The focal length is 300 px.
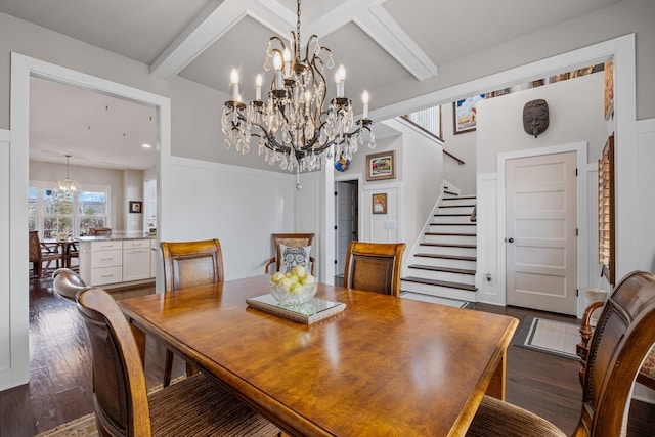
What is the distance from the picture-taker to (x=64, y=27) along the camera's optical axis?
7.32ft

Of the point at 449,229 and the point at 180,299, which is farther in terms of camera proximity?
the point at 449,229

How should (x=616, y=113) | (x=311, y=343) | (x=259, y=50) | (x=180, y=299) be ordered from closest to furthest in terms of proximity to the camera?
1. (x=311, y=343)
2. (x=180, y=299)
3. (x=616, y=113)
4. (x=259, y=50)

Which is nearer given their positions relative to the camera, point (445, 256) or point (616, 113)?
point (616, 113)

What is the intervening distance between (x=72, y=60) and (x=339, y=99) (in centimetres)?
230

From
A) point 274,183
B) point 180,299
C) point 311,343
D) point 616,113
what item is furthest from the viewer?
point 274,183

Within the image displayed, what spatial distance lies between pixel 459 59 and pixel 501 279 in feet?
9.29

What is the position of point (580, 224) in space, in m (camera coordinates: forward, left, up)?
(3.51, -2.96, -0.07)

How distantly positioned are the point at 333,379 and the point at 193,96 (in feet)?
10.7

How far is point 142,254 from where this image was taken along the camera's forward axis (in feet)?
17.9

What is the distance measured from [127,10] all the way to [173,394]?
7.97 ft

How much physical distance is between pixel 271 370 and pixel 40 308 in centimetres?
474

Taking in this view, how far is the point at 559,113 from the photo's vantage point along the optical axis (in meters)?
3.67

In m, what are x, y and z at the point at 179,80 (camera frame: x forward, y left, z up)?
(3.05, 1.51, 1.41)

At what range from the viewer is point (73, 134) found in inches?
203

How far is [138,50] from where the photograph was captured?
2549mm

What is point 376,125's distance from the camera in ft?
13.5

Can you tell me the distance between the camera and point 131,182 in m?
8.55

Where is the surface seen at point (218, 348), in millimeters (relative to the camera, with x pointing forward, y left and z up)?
(1010, 367, -438)

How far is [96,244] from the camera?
493 cm

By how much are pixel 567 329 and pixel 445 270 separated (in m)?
1.62

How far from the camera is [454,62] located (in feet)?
8.77

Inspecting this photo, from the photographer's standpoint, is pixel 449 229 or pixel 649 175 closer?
pixel 649 175
